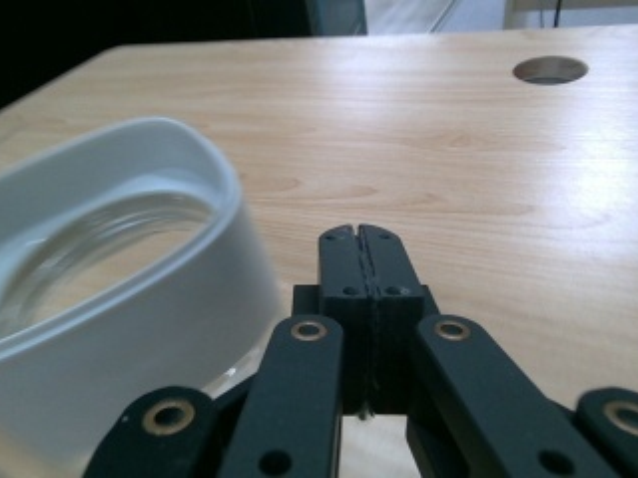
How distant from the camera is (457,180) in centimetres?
24.5

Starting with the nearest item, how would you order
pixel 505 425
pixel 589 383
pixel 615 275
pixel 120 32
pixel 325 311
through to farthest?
pixel 505 425 → pixel 325 311 → pixel 589 383 → pixel 615 275 → pixel 120 32

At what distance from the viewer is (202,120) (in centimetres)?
36.8

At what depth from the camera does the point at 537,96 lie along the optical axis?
0.970 ft

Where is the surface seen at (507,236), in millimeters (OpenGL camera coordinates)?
(90, 1, -207)

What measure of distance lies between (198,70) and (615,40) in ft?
1.255

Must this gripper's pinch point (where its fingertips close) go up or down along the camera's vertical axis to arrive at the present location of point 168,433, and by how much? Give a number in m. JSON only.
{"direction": "down", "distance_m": 0.018}

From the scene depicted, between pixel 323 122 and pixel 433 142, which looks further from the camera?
pixel 323 122

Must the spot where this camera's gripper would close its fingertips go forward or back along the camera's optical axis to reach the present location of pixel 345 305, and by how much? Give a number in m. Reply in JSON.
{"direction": "back", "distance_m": 0.032}

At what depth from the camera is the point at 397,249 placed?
0.324ft

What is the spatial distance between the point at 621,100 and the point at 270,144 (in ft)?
0.762

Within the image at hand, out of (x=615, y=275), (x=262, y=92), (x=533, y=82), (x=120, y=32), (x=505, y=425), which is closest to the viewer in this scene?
(x=505, y=425)

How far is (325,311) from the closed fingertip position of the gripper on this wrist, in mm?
33

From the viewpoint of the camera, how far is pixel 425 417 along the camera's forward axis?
0.236 ft

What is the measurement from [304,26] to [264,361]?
5.287 feet

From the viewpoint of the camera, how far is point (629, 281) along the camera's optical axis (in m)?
0.176

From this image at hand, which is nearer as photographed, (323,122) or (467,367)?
(467,367)

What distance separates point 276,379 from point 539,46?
1.275 ft

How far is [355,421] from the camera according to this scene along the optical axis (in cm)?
15.6

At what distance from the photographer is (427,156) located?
0.267 m

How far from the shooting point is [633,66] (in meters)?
0.302

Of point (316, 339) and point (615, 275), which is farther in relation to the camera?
point (615, 275)

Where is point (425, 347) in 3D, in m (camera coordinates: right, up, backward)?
(0.017, -0.017, -0.068)

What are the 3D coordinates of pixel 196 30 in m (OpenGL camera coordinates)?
(-0.364, 0.619, -1.282)

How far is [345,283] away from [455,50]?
1.172 feet

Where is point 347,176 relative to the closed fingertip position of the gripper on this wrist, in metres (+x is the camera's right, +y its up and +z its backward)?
(0.009, 0.045, -0.154)

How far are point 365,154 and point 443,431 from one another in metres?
0.231
